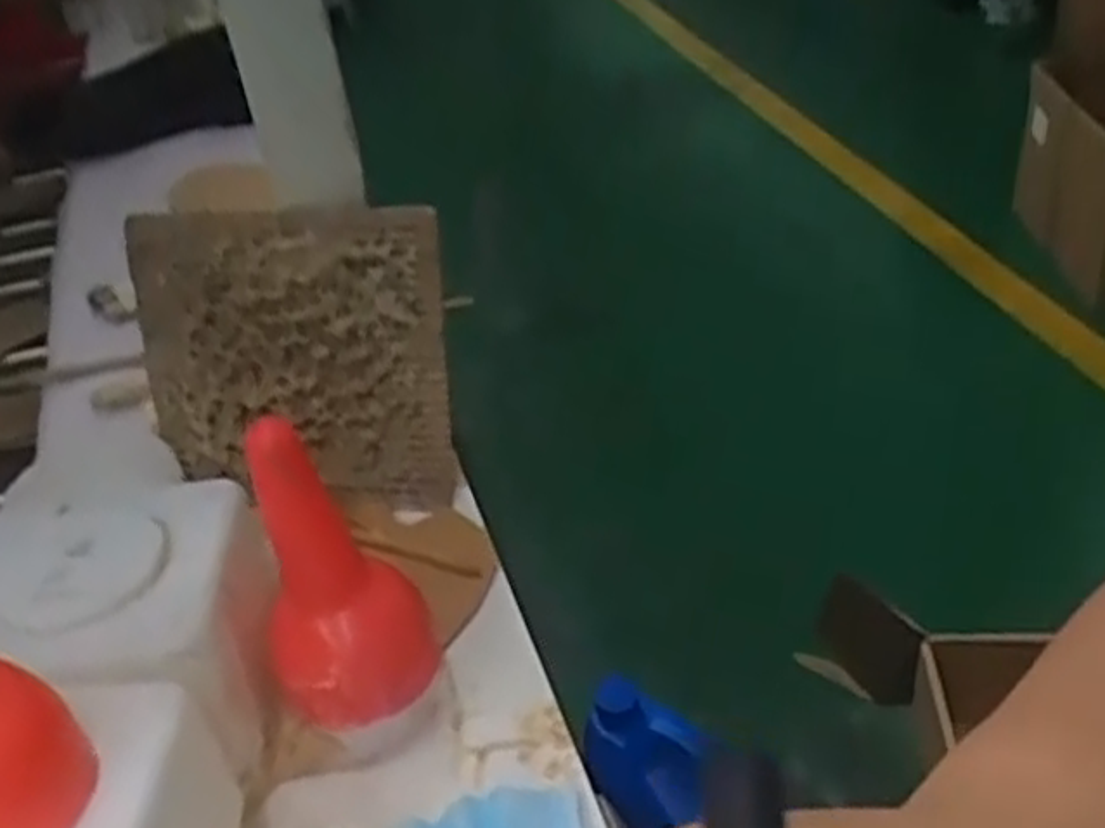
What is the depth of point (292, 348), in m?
0.612
